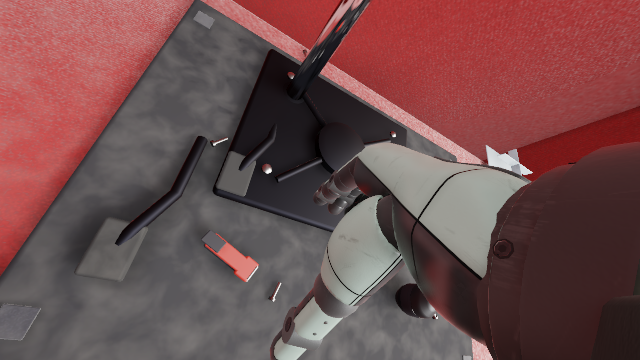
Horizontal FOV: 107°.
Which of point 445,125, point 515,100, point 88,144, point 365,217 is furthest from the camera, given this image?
point 445,125

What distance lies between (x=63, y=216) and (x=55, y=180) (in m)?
0.067

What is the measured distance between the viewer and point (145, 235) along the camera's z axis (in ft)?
1.227

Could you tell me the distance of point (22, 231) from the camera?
32.7 centimetres

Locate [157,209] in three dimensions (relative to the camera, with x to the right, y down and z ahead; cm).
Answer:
(-25.0, 4.5, 36.7)

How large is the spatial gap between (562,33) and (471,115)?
66.8 cm

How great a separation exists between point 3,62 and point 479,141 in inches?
101.68

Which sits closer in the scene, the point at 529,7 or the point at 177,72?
the point at 177,72

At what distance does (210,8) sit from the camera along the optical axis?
0.561m

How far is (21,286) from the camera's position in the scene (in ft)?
0.978

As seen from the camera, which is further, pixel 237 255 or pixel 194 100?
pixel 194 100

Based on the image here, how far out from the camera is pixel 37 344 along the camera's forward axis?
291 millimetres

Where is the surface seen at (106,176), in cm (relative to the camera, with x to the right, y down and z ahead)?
(-33.4, -0.5, 37.2)

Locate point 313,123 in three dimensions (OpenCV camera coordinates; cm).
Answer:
(-1.6, -13.8, 58.2)

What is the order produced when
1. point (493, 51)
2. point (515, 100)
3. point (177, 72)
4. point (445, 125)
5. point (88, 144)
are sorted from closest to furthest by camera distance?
point (88, 144) → point (177, 72) → point (493, 51) → point (515, 100) → point (445, 125)

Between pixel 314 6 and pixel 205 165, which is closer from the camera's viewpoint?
pixel 205 165

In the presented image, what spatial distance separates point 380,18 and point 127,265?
61.96 inches

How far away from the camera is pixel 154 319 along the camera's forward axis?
350mm

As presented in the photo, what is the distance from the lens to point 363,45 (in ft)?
4.948

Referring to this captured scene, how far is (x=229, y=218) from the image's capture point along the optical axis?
0.443m

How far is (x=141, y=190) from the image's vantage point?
389mm

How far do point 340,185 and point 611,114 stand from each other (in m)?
2.512

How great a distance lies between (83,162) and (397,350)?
2.281 feet
